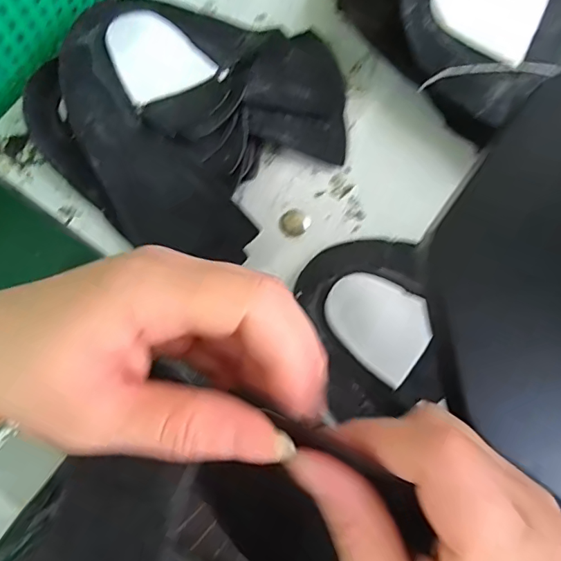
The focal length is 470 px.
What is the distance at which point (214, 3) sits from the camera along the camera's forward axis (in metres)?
0.425

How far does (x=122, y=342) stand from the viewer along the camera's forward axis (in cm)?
13.5

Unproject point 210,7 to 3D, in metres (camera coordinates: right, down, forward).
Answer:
(-0.065, -0.254, 0.424)

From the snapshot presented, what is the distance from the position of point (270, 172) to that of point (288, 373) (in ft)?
0.942

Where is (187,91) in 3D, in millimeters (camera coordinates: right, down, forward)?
(-75, -153, 369)

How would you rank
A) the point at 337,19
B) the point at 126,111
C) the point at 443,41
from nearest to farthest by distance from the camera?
the point at 126,111 < the point at 443,41 < the point at 337,19

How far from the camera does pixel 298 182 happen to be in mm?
403

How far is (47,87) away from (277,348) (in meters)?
0.338

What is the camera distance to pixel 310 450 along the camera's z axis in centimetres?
14.9

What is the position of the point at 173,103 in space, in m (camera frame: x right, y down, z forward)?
(-0.085, -0.141, 0.364)

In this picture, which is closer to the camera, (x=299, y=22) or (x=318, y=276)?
(x=318, y=276)

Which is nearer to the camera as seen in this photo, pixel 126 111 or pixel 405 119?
pixel 126 111

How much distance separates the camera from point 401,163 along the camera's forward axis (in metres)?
0.412

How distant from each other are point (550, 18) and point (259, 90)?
0.246 metres

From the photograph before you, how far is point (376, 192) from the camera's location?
406 mm

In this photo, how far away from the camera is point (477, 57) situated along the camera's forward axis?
389 mm

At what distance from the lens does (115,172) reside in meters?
0.348

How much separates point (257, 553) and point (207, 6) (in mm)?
437

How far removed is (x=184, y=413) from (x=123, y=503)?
0.043m

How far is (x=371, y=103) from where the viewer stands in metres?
0.419

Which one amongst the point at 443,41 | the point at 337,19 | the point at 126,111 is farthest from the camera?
the point at 337,19

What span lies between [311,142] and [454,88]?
0.441ft
